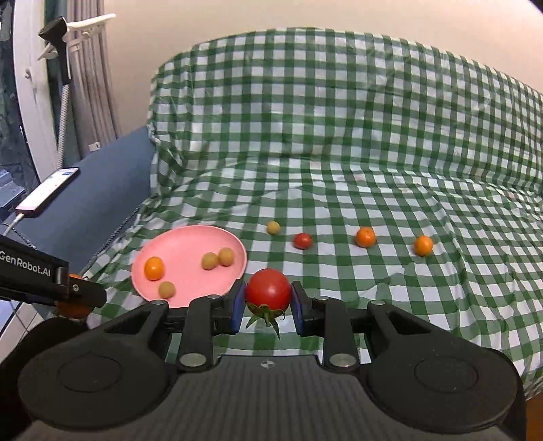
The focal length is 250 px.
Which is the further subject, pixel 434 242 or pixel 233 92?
pixel 233 92

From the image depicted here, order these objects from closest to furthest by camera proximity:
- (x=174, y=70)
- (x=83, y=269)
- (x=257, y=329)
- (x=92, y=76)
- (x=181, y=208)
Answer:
1. (x=257, y=329)
2. (x=83, y=269)
3. (x=181, y=208)
4. (x=174, y=70)
5. (x=92, y=76)

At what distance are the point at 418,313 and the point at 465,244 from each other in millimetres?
255

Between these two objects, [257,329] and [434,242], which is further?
[434,242]

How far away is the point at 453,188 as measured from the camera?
62.6 centimetres

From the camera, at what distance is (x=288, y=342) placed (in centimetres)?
30.8

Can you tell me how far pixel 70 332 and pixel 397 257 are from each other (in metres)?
0.583

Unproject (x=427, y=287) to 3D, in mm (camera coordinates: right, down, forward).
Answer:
(274, 104, 367)

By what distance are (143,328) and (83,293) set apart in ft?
0.369

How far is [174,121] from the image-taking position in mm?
682

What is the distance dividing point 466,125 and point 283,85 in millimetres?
628

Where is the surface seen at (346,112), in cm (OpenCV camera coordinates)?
(23.1, -33.8, 67.0)

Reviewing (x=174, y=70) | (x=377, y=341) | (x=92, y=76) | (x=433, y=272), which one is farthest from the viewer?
(x=92, y=76)

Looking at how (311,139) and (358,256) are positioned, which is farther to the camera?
(311,139)

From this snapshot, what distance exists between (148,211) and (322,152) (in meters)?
0.515

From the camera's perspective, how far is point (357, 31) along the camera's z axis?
651mm

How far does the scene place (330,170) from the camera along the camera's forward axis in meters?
0.726

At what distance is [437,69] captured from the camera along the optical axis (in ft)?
1.843

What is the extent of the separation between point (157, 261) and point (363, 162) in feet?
2.118

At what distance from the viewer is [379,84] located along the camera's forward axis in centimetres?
62.2

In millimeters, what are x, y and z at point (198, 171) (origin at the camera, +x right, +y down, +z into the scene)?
(-206, -165, 725)

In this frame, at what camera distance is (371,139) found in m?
0.702

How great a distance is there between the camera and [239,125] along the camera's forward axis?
2.351 ft
